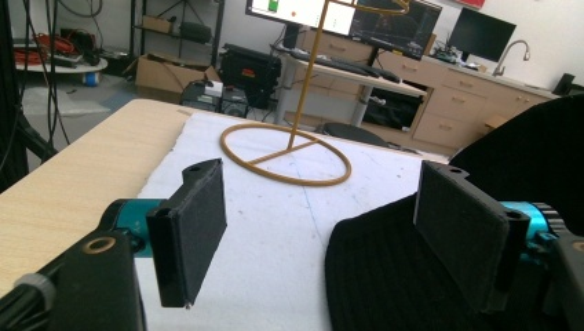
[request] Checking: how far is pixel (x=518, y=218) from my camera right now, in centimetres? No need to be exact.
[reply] 7 cm.
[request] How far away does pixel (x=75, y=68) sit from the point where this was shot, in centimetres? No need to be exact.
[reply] 205 cm.
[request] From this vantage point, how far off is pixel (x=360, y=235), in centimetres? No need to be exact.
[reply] 20 cm.
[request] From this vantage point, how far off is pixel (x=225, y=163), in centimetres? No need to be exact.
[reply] 30 cm.
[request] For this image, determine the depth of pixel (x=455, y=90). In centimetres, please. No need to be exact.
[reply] 271 cm.
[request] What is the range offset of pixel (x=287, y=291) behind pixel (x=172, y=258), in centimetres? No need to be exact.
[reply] 10 cm.
